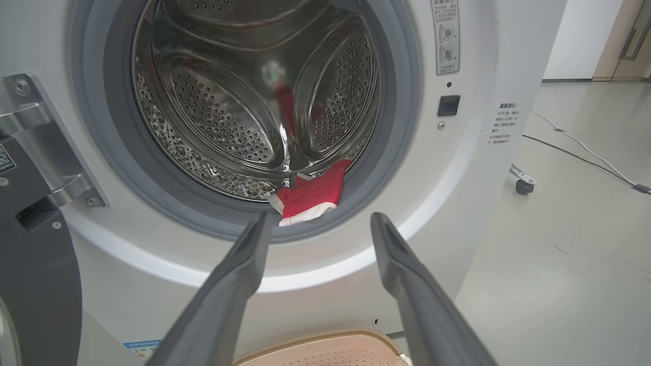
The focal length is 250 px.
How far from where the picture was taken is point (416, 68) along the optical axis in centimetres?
23.0

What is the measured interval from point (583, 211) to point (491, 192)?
84.7 cm

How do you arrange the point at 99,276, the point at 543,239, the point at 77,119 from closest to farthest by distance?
the point at 77,119
the point at 99,276
the point at 543,239

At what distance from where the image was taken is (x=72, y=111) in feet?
0.696

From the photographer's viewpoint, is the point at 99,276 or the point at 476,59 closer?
the point at 476,59

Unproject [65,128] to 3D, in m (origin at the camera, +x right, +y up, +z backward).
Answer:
(-0.244, 0.065, -0.219)

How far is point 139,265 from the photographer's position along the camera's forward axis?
30.5 cm

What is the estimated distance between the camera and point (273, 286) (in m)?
0.360

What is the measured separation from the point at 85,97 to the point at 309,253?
0.289 m

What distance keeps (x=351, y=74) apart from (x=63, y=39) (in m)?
0.458

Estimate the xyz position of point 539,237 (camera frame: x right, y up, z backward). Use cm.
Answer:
(67.3, -12.6, -75.9)

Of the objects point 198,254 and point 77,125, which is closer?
point 77,125

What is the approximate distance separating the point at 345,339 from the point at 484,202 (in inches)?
11.10

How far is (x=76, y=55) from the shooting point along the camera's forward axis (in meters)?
0.190

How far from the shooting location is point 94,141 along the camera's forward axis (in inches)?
9.11

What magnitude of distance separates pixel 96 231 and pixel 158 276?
3.51 inches

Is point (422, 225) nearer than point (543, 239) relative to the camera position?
Yes

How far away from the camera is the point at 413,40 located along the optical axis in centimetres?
21.8

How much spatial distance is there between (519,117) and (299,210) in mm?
272

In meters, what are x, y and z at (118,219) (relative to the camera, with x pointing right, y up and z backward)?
(-0.240, -0.026, -0.278)

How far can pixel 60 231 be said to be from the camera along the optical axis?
21.8 cm

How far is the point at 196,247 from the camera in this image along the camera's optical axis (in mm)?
318

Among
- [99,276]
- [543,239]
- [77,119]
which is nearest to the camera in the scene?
[77,119]
